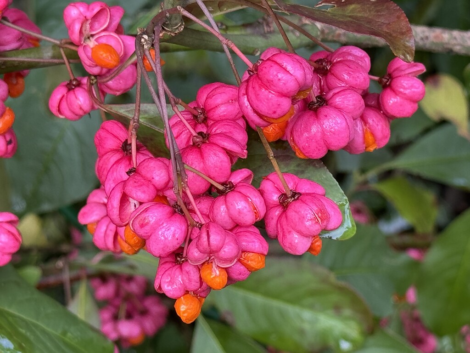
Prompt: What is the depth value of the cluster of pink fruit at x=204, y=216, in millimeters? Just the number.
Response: 123

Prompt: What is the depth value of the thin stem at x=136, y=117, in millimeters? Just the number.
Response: 120

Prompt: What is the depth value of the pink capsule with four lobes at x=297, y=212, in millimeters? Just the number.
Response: 120

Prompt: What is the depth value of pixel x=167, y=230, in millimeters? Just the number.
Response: 116

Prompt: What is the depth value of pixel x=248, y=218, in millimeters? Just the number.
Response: 118

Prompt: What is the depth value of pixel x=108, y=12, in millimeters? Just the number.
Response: 133

